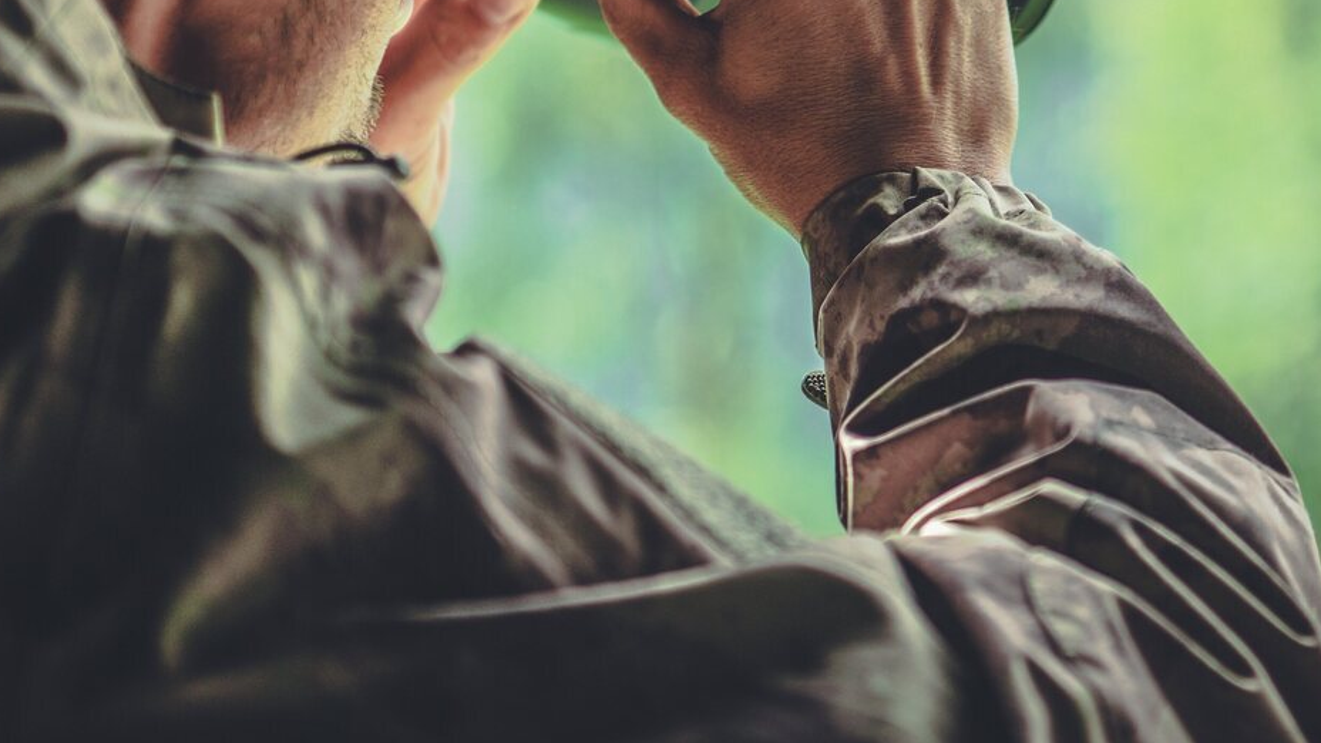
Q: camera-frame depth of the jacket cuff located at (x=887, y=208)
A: ~62.8 cm.
